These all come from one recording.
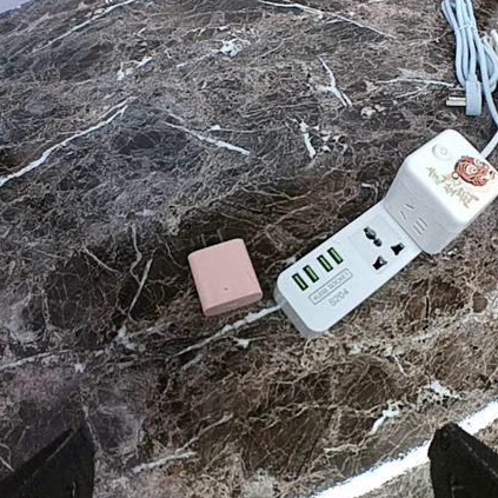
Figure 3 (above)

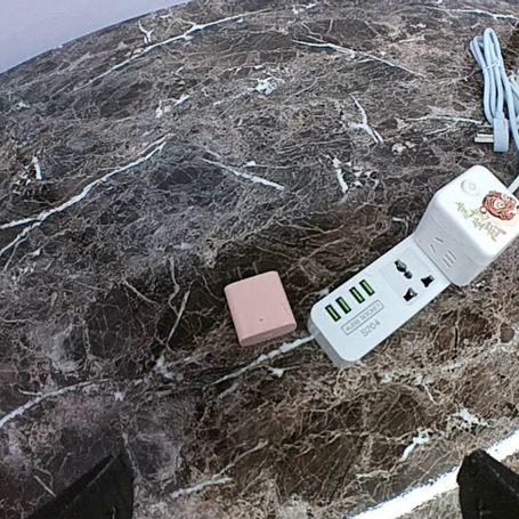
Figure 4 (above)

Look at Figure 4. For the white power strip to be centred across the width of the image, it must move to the left.
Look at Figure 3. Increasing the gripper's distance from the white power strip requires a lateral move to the left.
